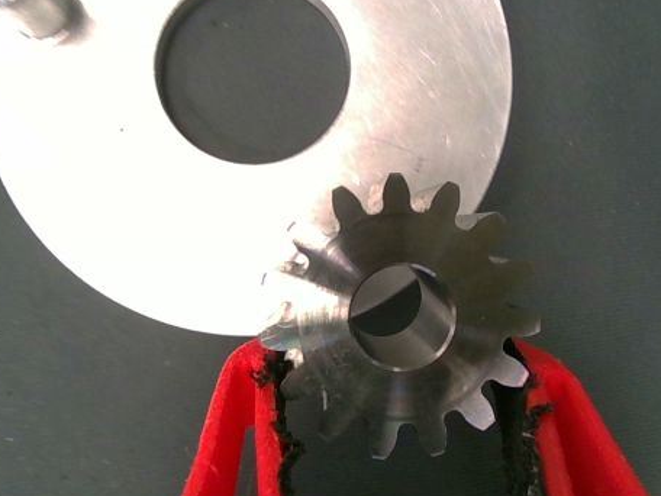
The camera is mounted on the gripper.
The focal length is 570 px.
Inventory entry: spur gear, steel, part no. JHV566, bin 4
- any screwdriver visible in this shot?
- No, there's no screwdriver in view.
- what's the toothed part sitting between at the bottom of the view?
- the two red gripper fingers
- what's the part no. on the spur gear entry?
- JHV566
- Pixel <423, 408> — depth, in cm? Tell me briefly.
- Approximately 8.0 cm.
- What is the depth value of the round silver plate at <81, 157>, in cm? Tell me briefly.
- I'd estimate 13.6 cm.
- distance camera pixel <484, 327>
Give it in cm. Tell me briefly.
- About 8.1 cm from the camera.
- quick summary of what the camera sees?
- A metal gear with a center hole is between two red gripper fingers, partly over a round silver plate with a large hole, on a dark surface.
